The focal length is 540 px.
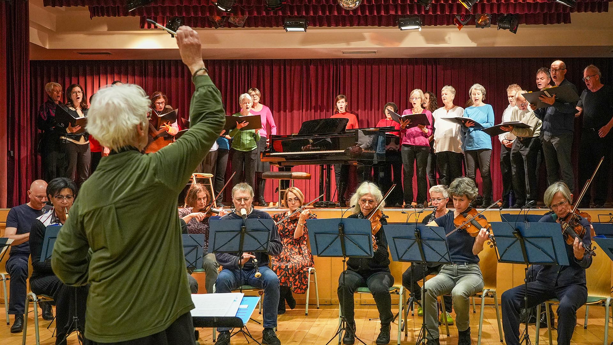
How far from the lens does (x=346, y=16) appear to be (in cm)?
789

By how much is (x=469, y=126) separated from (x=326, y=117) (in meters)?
3.88

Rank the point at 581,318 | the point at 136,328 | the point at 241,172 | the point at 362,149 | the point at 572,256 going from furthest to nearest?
the point at 241,172, the point at 362,149, the point at 581,318, the point at 572,256, the point at 136,328

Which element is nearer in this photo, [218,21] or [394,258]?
[394,258]

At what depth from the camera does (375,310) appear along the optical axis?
20.2 ft

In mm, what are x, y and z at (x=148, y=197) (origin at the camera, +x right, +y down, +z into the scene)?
(-480, 76, 1642)

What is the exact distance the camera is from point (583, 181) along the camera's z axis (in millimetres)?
6969

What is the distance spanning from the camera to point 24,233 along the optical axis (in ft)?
17.1

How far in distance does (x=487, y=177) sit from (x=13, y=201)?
21.8 feet

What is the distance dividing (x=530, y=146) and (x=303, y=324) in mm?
3797

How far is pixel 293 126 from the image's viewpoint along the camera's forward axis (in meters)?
10.0

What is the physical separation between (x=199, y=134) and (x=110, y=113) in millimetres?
271

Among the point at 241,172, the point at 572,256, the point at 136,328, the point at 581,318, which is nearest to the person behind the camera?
the point at 136,328

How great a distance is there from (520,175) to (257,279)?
399 centimetres

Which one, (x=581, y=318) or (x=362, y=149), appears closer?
(x=581, y=318)

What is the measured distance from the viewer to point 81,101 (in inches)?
305

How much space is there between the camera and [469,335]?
4.52 m

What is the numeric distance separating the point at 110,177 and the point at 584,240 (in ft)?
12.5

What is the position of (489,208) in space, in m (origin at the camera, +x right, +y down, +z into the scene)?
(2.29, 0.45, 6.75)

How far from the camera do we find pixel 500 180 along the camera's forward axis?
9.53 m

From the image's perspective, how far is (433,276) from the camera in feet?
17.7

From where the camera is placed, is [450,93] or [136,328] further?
[450,93]

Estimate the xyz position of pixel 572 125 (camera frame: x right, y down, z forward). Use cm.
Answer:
(325, -58, 661)
